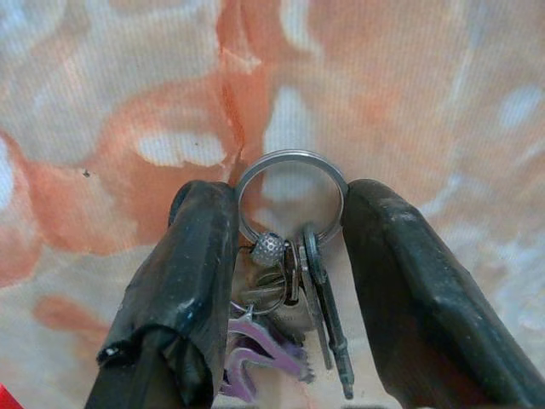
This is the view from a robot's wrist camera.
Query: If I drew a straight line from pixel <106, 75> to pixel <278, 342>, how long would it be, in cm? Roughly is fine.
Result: about 10 cm
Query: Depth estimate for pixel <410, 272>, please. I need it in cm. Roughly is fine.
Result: about 6 cm
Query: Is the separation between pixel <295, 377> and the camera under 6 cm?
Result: no
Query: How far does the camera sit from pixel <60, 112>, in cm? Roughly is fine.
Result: about 9 cm
